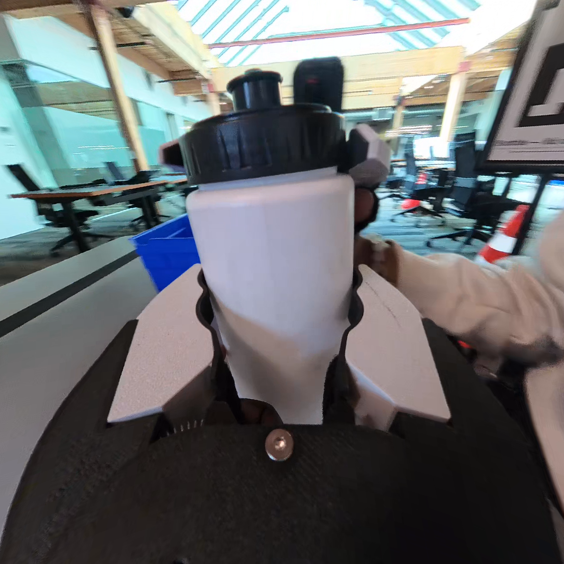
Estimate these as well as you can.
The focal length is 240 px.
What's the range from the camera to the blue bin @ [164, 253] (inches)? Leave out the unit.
14.5
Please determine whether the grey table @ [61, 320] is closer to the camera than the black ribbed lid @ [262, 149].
nope
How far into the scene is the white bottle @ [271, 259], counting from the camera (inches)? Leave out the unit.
3.2
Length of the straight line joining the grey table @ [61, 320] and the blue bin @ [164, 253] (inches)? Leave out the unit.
7.0
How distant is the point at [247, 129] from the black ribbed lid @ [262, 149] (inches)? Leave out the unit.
0.3
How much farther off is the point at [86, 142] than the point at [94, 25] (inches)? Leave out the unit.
46.9
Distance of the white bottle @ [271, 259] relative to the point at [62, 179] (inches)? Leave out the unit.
245.0
